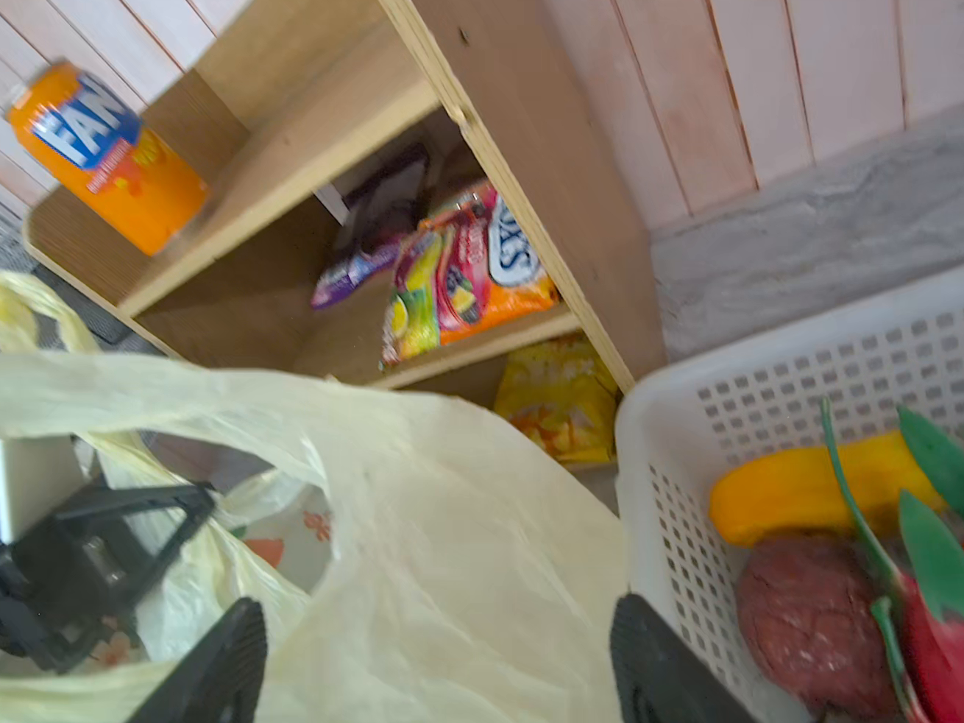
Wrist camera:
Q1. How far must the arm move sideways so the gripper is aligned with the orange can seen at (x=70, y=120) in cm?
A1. Left: 21.7 cm

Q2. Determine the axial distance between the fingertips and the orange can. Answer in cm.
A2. 26.4 cm

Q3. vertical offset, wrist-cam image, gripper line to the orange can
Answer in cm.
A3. Up: 6.5 cm

